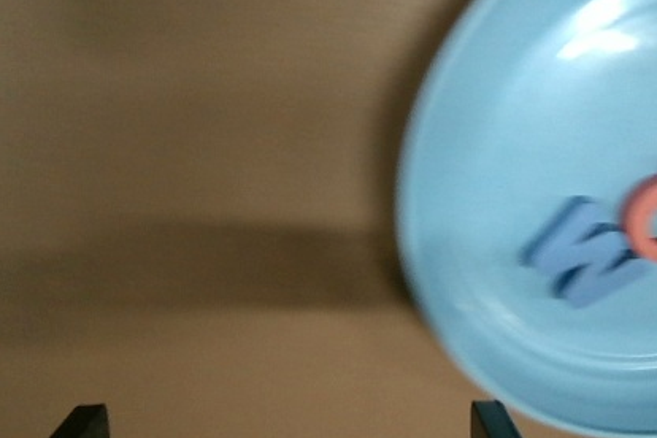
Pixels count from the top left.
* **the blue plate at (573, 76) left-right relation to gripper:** right
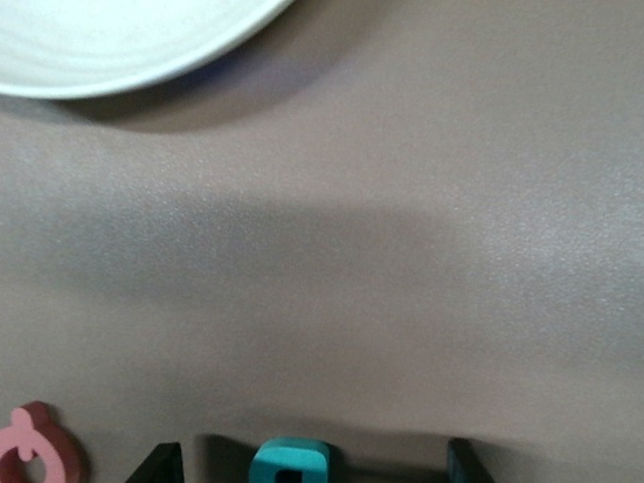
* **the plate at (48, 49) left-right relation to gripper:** left
